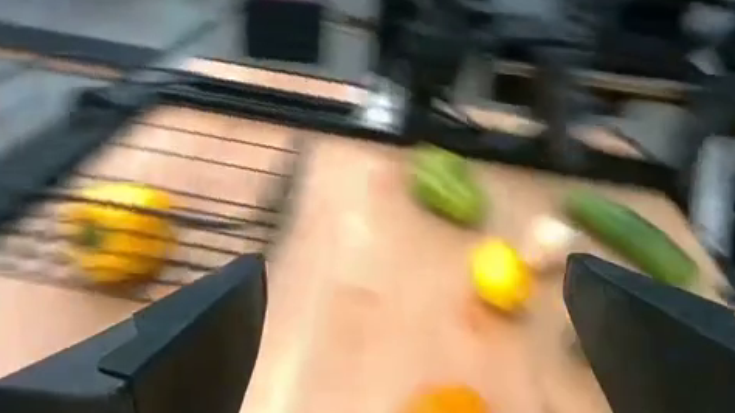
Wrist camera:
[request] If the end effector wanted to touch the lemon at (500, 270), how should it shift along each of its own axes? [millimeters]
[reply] right 102, down 156, forward 298
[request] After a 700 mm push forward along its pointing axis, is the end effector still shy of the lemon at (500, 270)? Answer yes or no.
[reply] No
